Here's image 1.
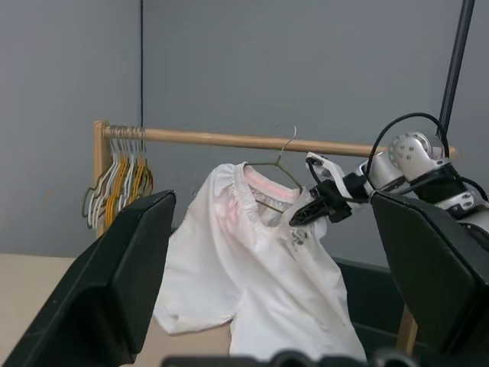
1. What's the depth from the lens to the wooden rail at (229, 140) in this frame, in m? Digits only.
0.622
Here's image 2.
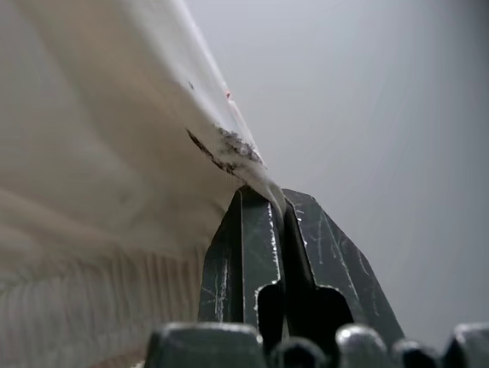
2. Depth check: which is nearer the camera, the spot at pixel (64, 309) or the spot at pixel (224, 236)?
spot at pixel (224, 236)
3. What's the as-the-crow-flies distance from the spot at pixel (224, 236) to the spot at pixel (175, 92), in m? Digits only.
0.032
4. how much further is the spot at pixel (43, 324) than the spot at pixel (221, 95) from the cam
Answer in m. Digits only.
0.040
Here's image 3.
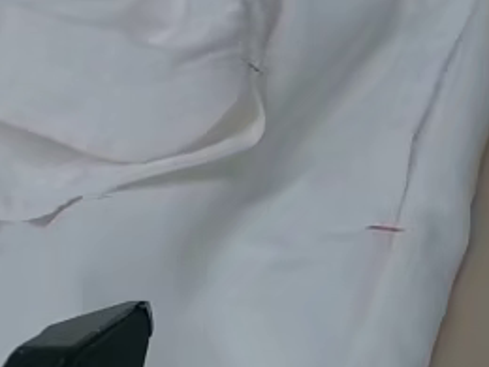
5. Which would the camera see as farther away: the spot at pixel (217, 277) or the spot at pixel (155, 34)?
spot at pixel (155, 34)
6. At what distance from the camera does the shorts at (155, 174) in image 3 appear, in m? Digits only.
0.262
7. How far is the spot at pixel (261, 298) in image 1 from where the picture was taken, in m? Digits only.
0.526
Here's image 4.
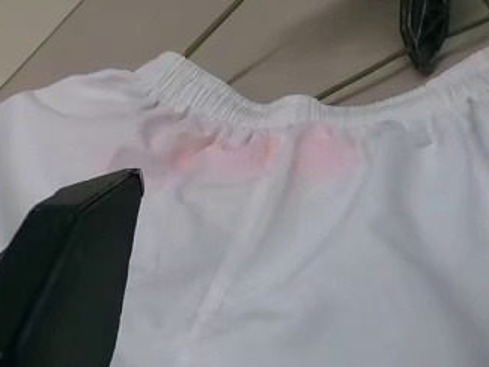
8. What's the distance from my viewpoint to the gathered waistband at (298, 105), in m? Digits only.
0.351
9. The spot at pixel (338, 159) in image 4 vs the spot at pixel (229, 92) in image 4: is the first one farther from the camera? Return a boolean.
False
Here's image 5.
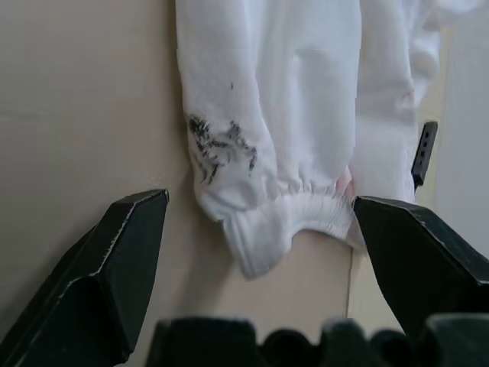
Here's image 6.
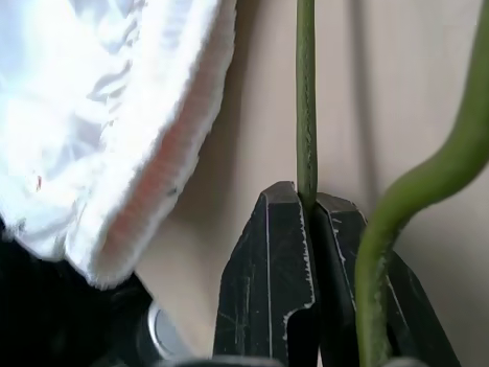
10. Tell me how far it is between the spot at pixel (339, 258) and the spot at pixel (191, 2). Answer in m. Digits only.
0.073
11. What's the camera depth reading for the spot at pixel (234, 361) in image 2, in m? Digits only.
0.045
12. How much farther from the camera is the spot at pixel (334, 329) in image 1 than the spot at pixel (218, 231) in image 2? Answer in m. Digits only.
0.429
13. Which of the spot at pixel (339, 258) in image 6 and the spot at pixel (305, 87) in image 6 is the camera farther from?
spot at pixel (305, 87) in image 6
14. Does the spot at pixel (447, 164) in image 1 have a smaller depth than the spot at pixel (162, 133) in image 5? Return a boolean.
False
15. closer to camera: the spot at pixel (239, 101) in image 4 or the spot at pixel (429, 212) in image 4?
spot at pixel (429, 212) in image 4
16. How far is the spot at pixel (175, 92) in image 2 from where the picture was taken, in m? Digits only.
0.071
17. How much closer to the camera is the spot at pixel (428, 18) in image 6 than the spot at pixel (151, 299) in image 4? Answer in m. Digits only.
0.188
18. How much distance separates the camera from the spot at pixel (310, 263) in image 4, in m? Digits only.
0.277
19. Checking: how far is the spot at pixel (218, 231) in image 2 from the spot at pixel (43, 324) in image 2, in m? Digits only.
0.080
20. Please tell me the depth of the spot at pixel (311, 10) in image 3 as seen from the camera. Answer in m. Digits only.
0.314
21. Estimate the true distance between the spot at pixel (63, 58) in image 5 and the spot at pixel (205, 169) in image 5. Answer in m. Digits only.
0.048
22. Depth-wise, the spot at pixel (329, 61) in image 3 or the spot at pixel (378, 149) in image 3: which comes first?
spot at pixel (378, 149) in image 3
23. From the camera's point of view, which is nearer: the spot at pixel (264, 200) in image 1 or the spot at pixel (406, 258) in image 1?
spot at pixel (406, 258) in image 1
